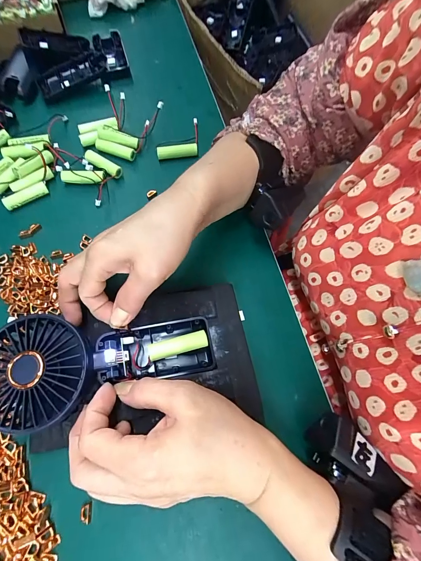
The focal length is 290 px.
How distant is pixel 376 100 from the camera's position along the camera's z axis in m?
0.243

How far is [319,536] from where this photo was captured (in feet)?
0.549

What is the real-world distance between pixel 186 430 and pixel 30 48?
53.7cm

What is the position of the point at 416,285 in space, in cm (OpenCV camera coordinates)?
(13.8, 0.4, 20.7)

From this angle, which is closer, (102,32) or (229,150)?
(229,150)

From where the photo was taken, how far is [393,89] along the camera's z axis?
0.229 meters

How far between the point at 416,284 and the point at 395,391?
75 millimetres

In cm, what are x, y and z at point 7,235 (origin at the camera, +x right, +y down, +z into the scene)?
(-22.9, -5.0, 30.6)

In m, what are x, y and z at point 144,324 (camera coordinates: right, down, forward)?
(-0.058, 0.039, 0.244)

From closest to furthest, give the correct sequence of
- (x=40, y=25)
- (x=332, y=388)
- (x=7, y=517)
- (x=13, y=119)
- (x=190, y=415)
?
1. (x=190, y=415)
2. (x=7, y=517)
3. (x=332, y=388)
4. (x=13, y=119)
5. (x=40, y=25)

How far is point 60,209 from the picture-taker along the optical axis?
0.332 metres

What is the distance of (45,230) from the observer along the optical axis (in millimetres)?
317

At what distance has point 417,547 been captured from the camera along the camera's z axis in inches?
6.77

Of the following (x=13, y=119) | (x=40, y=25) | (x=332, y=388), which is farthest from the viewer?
(x=40, y=25)

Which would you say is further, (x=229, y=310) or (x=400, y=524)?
(x=229, y=310)

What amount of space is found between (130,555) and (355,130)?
1.332 ft

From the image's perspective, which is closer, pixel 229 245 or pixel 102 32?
pixel 229 245

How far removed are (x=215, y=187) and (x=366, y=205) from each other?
11.7 centimetres

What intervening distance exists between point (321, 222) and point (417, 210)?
7.4 centimetres

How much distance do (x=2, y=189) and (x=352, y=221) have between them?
14.79 inches

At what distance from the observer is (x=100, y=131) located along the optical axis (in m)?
0.353

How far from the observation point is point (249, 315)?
295mm

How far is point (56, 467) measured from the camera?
22.1 cm
